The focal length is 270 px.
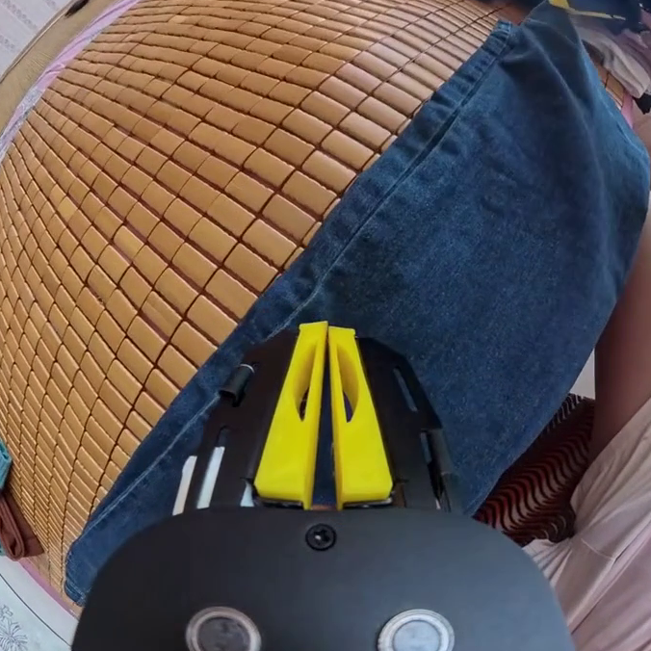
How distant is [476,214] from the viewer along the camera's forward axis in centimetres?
18.0

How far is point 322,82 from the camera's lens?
0.191 m

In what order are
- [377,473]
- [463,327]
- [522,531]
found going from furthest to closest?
[522,531] > [463,327] > [377,473]

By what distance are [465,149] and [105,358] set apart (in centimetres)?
37.4

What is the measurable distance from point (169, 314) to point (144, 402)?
0.082m

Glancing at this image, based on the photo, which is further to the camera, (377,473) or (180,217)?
(180,217)

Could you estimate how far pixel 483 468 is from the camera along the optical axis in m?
0.181

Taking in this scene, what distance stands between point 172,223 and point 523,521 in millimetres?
536

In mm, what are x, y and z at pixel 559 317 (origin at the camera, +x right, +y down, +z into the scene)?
(200, -7, 180)

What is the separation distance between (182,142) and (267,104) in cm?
8.9

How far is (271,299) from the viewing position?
0.197 m

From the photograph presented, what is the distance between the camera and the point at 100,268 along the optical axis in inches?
8.27

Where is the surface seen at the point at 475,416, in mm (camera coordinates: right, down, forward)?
(114, 69, 181)

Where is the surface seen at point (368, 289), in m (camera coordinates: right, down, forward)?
(0.030, -0.025, 0.186)

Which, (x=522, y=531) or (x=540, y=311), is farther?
(x=522, y=531)

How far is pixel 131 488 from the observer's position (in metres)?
0.202

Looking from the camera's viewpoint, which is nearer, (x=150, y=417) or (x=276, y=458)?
(x=276, y=458)

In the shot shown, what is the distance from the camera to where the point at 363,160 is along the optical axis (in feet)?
0.635

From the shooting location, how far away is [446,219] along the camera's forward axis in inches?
7.10

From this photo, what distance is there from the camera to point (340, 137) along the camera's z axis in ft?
0.634

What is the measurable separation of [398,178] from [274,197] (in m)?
0.097

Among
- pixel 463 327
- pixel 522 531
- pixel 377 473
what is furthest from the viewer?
pixel 522 531

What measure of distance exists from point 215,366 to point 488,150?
0.961ft
